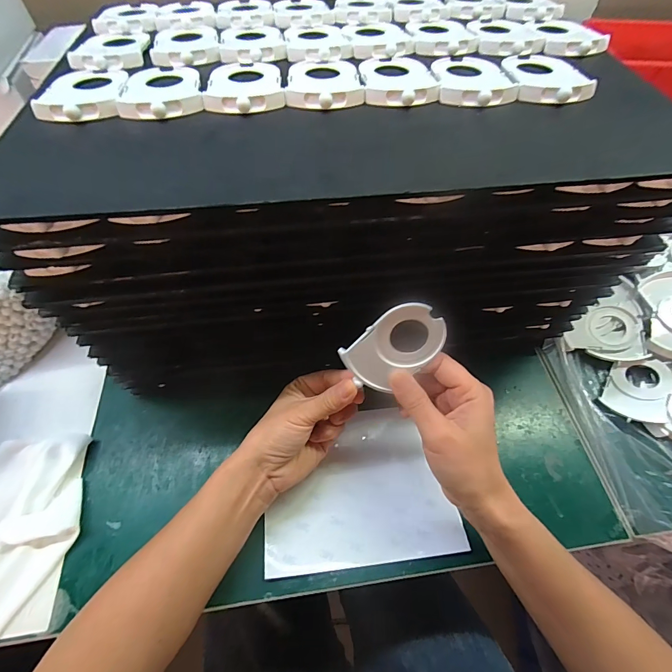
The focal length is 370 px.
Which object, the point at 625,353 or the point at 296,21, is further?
the point at 625,353

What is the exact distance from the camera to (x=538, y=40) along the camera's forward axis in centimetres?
32.4

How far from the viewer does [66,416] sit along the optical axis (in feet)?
1.247

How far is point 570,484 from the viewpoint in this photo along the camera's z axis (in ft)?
1.138

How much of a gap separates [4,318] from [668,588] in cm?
132.3

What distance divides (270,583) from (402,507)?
129 mm

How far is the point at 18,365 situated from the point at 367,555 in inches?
16.52

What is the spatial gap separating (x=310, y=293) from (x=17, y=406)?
35.0 cm

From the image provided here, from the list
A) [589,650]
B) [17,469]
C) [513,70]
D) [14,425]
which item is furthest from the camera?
[14,425]

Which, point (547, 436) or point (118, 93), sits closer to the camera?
point (118, 93)

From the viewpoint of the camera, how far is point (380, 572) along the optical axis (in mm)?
313

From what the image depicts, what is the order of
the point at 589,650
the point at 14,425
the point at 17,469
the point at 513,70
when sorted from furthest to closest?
the point at 14,425 > the point at 17,469 > the point at 513,70 > the point at 589,650

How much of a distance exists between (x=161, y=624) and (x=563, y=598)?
0.282 meters

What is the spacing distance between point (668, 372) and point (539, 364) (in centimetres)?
12.1

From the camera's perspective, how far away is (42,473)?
0.338 meters

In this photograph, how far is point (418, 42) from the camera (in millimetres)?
326

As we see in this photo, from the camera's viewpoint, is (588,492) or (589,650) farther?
(588,492)

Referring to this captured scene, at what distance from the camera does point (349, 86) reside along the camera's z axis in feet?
0.914

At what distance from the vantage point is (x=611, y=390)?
39.6cm

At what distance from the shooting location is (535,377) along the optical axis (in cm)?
41.5

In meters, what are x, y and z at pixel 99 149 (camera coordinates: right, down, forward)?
(-0.160, -0.126, 0.247)

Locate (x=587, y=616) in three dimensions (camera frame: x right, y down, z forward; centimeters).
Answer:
(17.3, 19.3, 25.0)

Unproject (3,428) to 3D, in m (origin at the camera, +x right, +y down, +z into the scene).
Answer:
(-0.342, 0.095, 0.375)
